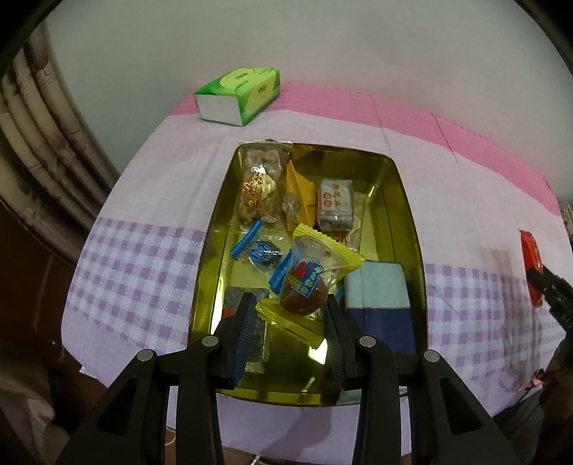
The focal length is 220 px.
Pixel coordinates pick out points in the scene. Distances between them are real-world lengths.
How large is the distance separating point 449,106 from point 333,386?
59.7 centimetres

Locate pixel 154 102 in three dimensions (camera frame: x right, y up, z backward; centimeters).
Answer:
(-37.5, 39.6, -44.4)

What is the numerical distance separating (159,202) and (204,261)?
0.472 ft

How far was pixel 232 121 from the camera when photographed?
30.8 cm

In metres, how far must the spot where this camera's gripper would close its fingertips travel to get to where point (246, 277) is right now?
0.079

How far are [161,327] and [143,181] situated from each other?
0.691 feet

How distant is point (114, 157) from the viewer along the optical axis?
0.640 meters

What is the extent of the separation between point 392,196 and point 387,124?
0.694 feet

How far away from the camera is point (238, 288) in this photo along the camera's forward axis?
0.566 feet

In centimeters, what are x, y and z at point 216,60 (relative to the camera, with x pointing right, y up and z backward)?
(-15.9, 40.9, -35.0)

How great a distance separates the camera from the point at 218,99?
0.280 metres

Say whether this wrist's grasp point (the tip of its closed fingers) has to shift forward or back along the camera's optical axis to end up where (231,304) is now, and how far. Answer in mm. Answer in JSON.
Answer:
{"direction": "forward", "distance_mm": 34}

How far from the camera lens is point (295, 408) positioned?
14.7 centimetres

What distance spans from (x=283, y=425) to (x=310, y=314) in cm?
12.5

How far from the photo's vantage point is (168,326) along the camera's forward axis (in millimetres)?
178

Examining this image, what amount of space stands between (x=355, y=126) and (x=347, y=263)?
0.305 metres

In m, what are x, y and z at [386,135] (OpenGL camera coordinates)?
(0.166, 0.180, -0.312)

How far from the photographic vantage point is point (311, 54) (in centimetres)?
32.9

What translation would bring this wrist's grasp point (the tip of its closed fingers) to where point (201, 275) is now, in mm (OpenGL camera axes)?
(-65, 10, -26)

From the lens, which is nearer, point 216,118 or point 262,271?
point 262,271

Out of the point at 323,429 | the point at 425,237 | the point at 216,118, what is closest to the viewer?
the point at 323,429

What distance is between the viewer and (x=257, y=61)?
35.4cm

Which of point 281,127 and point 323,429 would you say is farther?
point 281,127

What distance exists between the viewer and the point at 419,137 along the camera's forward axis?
32.0 centimetres

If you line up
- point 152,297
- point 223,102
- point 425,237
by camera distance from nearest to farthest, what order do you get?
1. point 152,297
2. point 425,237
3. point 223,102

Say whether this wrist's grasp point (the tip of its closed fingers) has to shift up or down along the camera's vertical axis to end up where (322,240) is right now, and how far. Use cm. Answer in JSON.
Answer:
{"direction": "up", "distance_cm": 3.6}

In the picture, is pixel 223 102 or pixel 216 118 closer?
pixel 223 102
